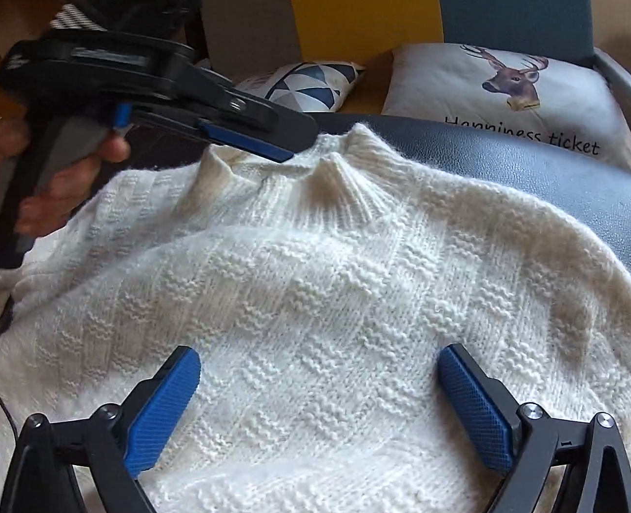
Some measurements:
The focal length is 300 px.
Q1. Roughly how far is the surface at (282,25) from the surface at (555,224) in the actual scene in mm?
A1. I'd say 836 millimetres.

Q2. Report the depth value at the surface at (519,100). [mm]
A2. Depth: 352 millimetres.

Q3. Which sits in front relative to the camera, the surface at (555,224) or the surface at (287,63)?
A3. The surface at (555,224) is in front.

Q4. I'd like the distance from the camera to the surface at (565,324). [mm]
A4. It's 90 millimetres away.

Q5. From where the camera is, is the surface at (81,124) the more distant one compared to the surface at (405,107)?
A5. No

Q6. If I'm looking through this camera, how far away is the surface at (282,25) in mm?
A6. That's 639 millimetres.

Q7. Kindly provide the distance between the surface at (565,324) and the surface at (405,107). [mm]
A7. Just about 461 millimetres.

